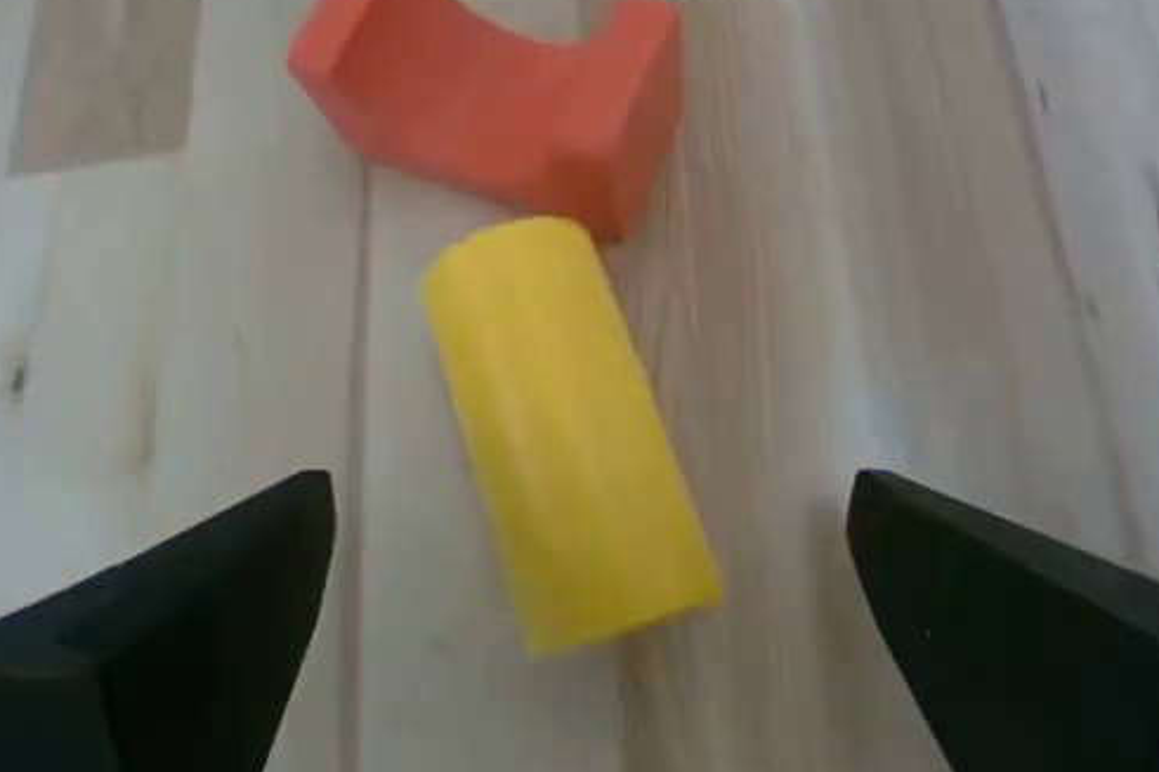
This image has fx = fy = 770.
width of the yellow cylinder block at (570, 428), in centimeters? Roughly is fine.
3
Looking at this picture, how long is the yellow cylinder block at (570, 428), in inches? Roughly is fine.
2
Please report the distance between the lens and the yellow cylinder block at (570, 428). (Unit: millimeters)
103
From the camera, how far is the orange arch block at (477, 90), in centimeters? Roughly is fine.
13
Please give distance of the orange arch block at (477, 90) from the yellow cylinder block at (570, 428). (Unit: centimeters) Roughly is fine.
7
